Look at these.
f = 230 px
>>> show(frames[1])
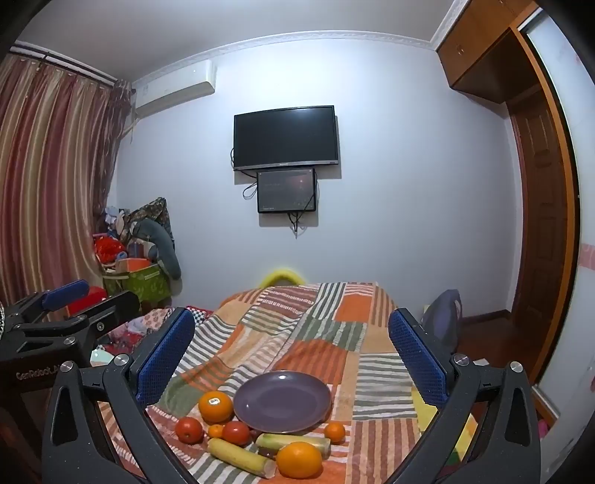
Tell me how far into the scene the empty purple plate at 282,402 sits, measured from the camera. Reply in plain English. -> The picture puts the empty purple plate at 282,402 at a depth of 38.5 cm.
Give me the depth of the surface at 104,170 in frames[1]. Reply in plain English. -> The camera sees the surface at 104,170 in frames[1] at a depth of 148.6 cm.
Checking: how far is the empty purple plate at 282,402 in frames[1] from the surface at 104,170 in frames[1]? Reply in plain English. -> distance from the empty purple plate at 282,402 in frames[1] to the surface at 104,170 in frames[1] is roughly 224.5 cm
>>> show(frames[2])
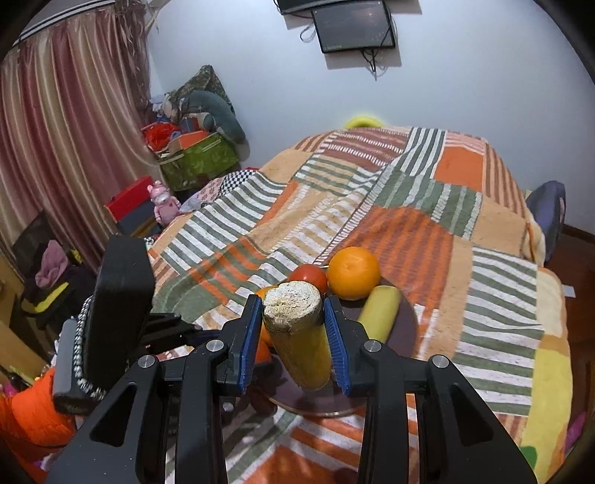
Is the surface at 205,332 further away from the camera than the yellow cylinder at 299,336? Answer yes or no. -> yes
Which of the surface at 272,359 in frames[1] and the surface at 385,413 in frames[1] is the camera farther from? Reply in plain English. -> Out of the surface at 272,359 in frames[1] and the surface at 385,413 in frames[1], the one further from the camera is the surface at 272,359 in frames[1].
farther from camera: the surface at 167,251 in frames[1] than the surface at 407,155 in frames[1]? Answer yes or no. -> yes
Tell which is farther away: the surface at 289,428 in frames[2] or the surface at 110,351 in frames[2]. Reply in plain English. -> As for the surface at 289,428 in frames[2] and the surface at 110,351 in frames[2], the farther away is the surface at 289,428 in frames[2].
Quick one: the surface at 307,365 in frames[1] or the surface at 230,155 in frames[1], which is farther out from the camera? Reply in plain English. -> Measured from the camera, the farther of the surface at 230,155 in frames[1] and the surface at 307,365 in frames[1] is the surface at 230,155 in frames[1].
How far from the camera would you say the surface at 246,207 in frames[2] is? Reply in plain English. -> The range from the camera to the surface at 246,207 in frames[2] is 47.1 cm.
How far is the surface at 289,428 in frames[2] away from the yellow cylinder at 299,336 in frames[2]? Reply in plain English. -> The direct distance between the surface at 289,428 in frames[2] and the yellow cylinder at 299,336 in frames[2] works out to 13.8 cm.
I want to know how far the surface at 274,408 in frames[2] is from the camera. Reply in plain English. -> The surface at 274,408 in frames[2] is at a depth of 18.1 cm.
